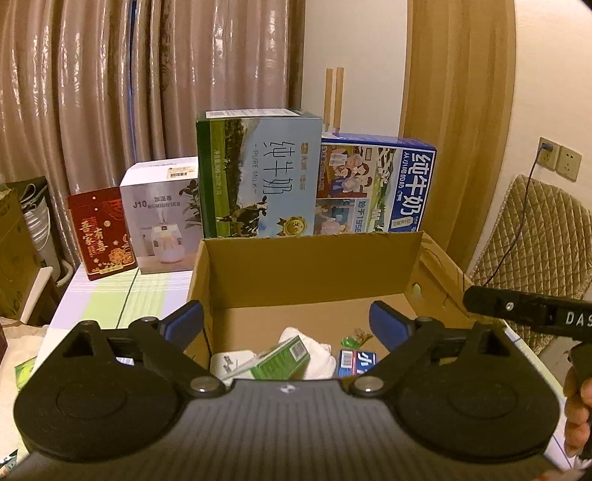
Relative to the camera, the spot at (188, 77) sits at a depth of 107.3 cm.
The estimated depth of the spot at (441, 400) from the camera is 5.0 cm.
Seen from the camera, of the spot at (518, 317) and the spot at (88, 334) the further one is the spot at (518, 317).
From the lens, the spot at (217, 105) is about 114.7 cm away.
